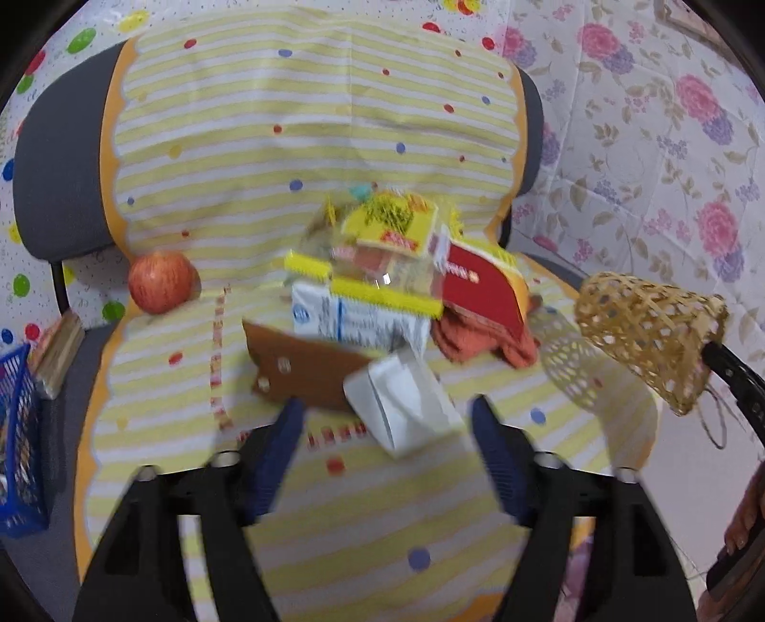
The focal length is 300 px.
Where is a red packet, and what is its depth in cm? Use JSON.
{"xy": [478, 287], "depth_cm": 23.2}
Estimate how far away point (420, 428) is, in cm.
16.8
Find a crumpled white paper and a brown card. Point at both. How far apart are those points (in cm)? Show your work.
Crumpled white paper: at (407, 402), depth ≈ 17.1 cm
Brown card: at (301, 373), depth ≈ 18.2 cm
Difference in the image plane ≈ 6.8 cm
Depth difference = 18.2 - 17.1 = 1.1 cm
Distance = sqrt(difference in the image plane^2 + depth difference^2) = sqrt(6.8^2 + 1.1^2) = 6.9 cm
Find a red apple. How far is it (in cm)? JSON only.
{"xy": [160, 283], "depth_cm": 23.5}
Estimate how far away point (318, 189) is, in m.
0.303
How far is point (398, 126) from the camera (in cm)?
29.6
